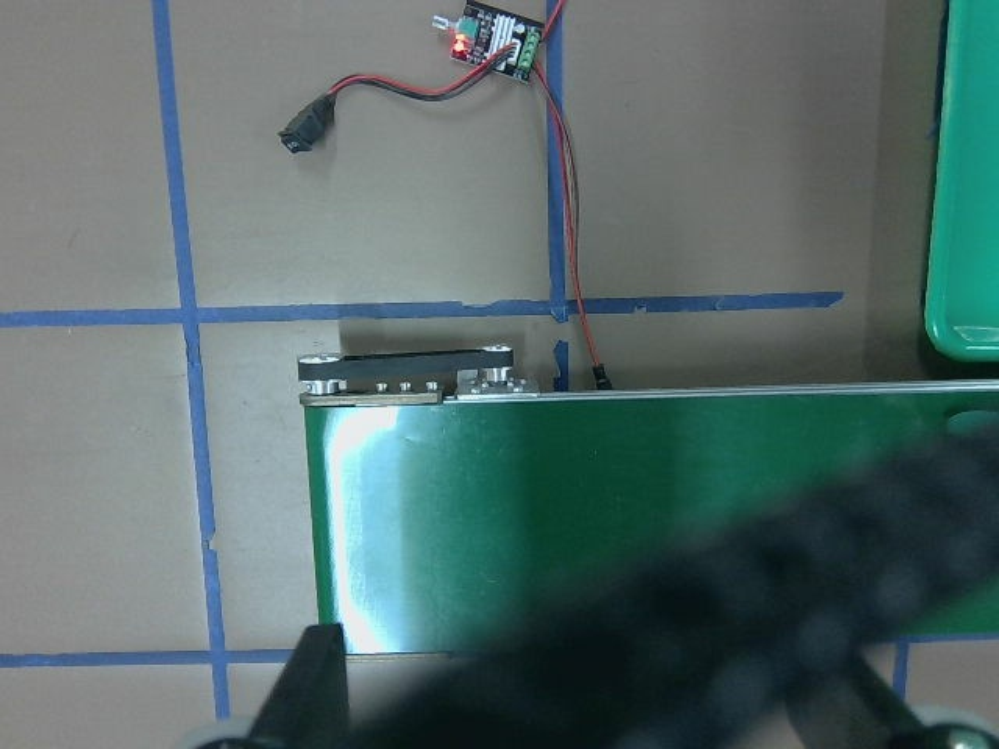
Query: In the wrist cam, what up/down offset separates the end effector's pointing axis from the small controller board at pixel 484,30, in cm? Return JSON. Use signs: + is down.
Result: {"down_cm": -23.5}
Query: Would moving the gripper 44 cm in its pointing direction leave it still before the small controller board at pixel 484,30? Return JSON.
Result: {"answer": false}
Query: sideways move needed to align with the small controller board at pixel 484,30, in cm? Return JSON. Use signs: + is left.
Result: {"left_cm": 2.6}
